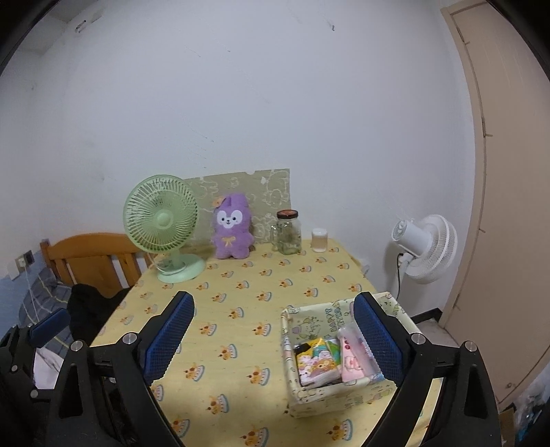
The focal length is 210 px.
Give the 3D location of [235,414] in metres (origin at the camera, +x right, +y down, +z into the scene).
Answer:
(-0.056, 0.263, 0.227)

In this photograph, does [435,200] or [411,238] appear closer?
[411,238]

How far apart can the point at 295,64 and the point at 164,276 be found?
2.835ft

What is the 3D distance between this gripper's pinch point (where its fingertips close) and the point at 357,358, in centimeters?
21.2

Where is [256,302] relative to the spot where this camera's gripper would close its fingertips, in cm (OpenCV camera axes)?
(-4.1, 12.2, 36.0)

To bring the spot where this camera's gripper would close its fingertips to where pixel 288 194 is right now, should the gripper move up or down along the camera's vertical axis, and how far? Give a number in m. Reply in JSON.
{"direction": "up", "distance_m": 0.187}

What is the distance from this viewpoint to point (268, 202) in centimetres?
76.8

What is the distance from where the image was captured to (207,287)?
0.558 meters

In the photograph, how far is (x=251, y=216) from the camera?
2.565 feet

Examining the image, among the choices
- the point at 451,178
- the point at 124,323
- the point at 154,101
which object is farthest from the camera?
the point at 451,178

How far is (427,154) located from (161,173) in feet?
3.694

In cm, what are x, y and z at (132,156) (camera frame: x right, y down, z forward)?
(-55.0, -31.0, 65.4)

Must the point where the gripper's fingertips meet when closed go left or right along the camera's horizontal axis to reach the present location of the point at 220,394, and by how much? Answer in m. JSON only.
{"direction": "left", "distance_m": 0.086}

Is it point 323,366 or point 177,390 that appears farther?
point 177,390

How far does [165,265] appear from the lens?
0.630 metres

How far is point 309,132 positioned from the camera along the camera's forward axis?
684 mm

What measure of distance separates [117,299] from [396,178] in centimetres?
140.2

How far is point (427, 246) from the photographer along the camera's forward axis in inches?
25.59

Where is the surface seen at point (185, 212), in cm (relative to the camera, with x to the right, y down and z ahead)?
(-23.2, -6.1, 52.3)

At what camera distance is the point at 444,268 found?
566 mm

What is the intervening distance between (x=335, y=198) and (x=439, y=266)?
0.472 metres

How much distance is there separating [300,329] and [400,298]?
95.7 cm

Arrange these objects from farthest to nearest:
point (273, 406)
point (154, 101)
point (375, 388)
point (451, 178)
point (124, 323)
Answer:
1. point (451, 178)
2. point (154, 101)
3. point (124, 323)
4. point (273, 406)
5. point (375, 388)

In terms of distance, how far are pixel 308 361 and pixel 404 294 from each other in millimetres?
1014

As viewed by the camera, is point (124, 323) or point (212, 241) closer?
point (124, 323)

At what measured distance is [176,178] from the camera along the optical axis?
48.4cm

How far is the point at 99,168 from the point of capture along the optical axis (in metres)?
0.647
